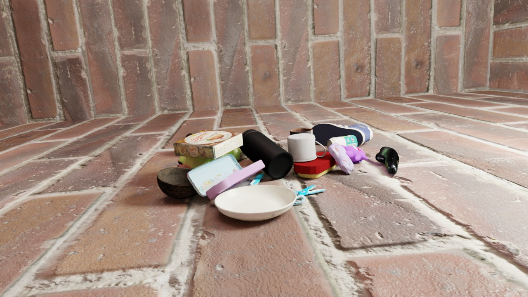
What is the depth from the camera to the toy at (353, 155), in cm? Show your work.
Opposite edges: (342, 145), (368, 159)
True size parallel to the image plane ~ 9.3 cm
Apparent size = sqrt((368 - 342)**2 + (159 - 145)**2) = 30 px
Focal length ~ 380 px
Distance = focal length * true size / apparent size = 380 * 9.3 / 30 = 117.8 cm
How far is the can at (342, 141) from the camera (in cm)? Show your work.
Opposite edges: (327, 141), (357, 140)
True size parallel to the image plane ~ 10.8 cm
Apparent size = sqrt((357 - 327)**2 + (141 - 140)**2) = 30 px
Distance = focal length * true size / apparent size = 380 * 10.8 / 30 = 136.8 cm
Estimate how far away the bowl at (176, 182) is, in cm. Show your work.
Opposite edges: (157, 184), (192, 185)
True size parallel to the image plane ~ 8.8 cm
Apparent size = sqrt((192 - 157)**2 + (185 - 184)**2) = 35 px
Distance = focal length * true size / apparent size = 380 * 8.8 / 35 = 95.5 cm
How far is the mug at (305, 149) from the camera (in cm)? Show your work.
Opposite edges: (291, 154), (323, 155)
True size parallel to the image plane ~ 9.4 cm
Apparent size = sqrt((323 - 291)**2 + (155 - 154)**2) = 32 px
Distance = focal length * true size / apparent size = 380 * 9.4 / 32 = 111.6 cm
